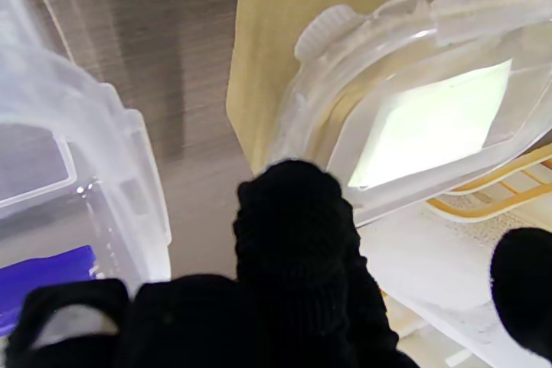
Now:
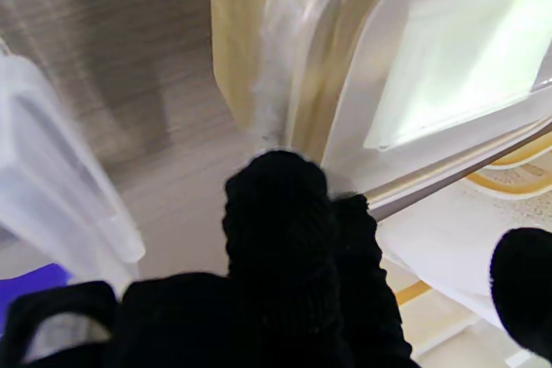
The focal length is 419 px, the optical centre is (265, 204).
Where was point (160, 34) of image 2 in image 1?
[190, 75]
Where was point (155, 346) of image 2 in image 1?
on the gripper
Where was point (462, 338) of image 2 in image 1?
[410, 340]
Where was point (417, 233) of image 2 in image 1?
[381, 245]
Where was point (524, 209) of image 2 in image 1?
[472, 231]
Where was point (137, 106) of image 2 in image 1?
[163, 126]
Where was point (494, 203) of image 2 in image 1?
[446, 224]
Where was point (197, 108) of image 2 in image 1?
[208, 130]
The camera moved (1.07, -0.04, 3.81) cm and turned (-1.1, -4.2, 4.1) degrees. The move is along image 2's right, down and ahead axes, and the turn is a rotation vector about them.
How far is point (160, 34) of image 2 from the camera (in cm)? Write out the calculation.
Match in image 1: (190, 75)
Lens distortion: small
With the camera's turn undone = (190, 75) rotated by (1.1, 4.2, -4.1) degrees = (212, 72)
Disparity in x = 212 - 160 = 52 px
Pixels from centre = 212 - 265 = -53 px
Depth = (focal length * move right - pixels from centre * move ahead) / disparity = (419 * 1.07 - (-53) * 3.81) / 52 = (448.33 - (-201.93)) / 52 = 650.26 / 52 = 12.5 cm
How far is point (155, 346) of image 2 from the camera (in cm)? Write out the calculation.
Match in image 1: it moves with the camera, so can't triangulate
Depth by eye ≈ 5.1 cm
